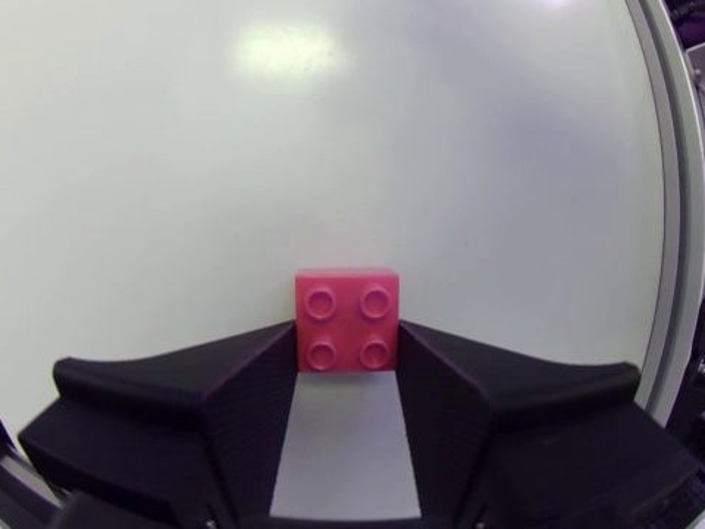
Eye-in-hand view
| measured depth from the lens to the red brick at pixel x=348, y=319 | 4 inches |
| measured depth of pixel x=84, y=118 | 4 inches |
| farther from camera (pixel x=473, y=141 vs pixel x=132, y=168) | pixel x=473, y=141 |
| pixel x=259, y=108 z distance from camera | 4 inches |
